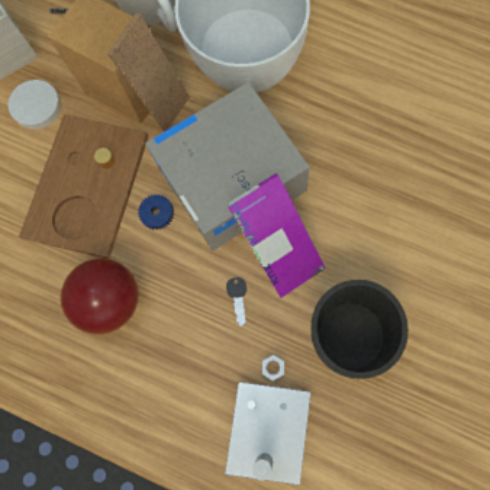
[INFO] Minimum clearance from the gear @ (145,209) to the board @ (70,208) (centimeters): 1.5 cm
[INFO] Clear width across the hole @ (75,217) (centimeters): 4.3 cm
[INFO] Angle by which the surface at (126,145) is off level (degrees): 0°
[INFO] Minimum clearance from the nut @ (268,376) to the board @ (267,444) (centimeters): 0.5 cm
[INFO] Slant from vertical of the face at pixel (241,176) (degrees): 90°
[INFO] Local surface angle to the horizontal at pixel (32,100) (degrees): 0°
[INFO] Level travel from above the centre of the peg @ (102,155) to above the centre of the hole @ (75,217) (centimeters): 6.3 cm
